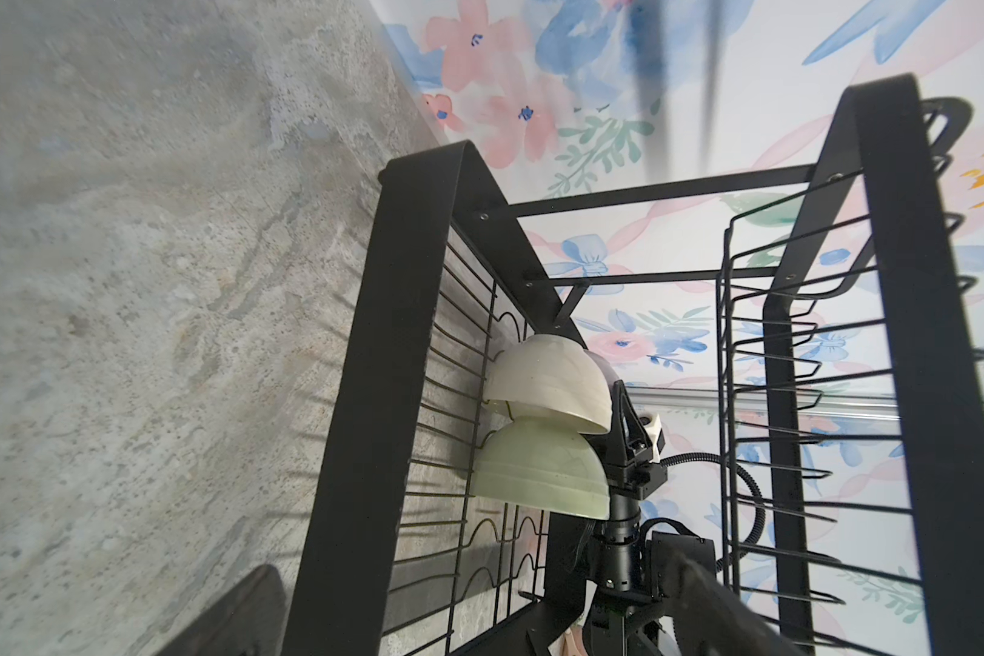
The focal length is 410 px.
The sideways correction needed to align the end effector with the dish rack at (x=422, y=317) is 3 cm to the left.
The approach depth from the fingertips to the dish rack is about 11 cm.
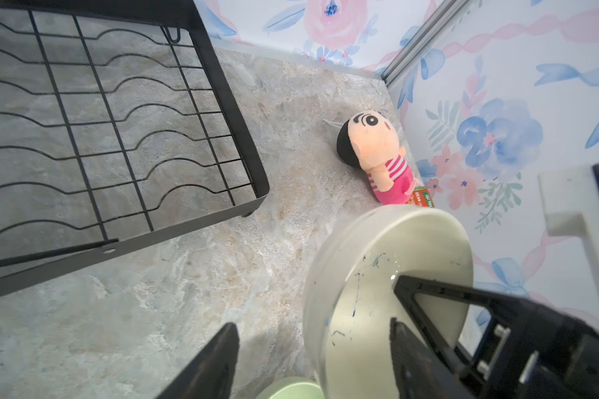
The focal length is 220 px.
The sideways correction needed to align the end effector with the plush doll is 9 cm to the right.
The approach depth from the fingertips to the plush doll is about 31 cm.
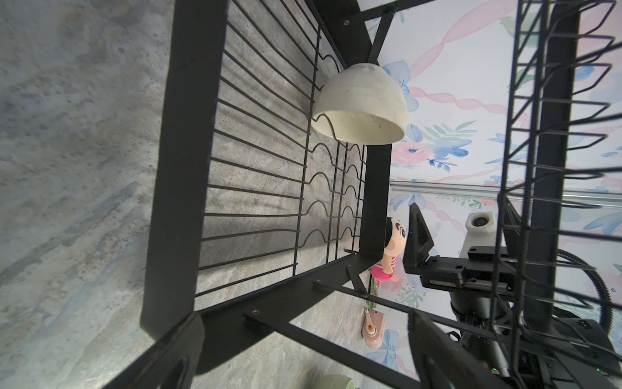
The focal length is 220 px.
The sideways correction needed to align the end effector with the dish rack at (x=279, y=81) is 3 cm to the left.
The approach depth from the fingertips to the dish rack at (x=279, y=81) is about 19 cm.
